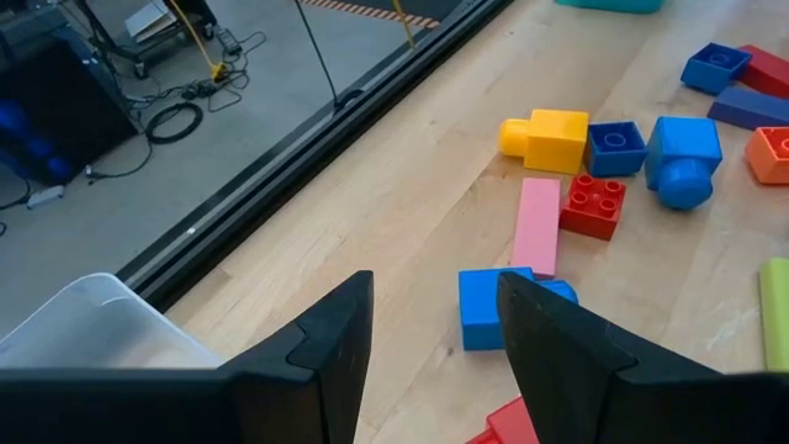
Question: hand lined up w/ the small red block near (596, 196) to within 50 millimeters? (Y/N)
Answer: N

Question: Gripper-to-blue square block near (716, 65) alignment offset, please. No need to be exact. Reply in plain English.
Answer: You'd go 229 millimeters to the right and 67 millimeters up.

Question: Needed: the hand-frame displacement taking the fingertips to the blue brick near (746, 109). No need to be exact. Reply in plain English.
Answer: Approximately 233 millimeters to the right, 38 millimeters up and 193 millimeters forward.

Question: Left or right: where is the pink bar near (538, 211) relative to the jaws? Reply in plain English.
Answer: For the pink bar near (538, 211), it's right.

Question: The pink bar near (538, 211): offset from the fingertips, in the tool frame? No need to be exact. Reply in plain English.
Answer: Using the gripper's own axes, the move from the fingertips to the pink bar near (538, 211) is 76 millimeters to the right, 21 millimeters down and 140 millimeters forward.

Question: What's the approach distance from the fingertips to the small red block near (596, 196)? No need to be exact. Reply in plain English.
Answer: 140 millimeters ahead.

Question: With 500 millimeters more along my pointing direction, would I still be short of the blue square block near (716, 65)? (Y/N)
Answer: N

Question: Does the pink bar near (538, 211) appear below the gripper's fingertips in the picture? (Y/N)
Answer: N.

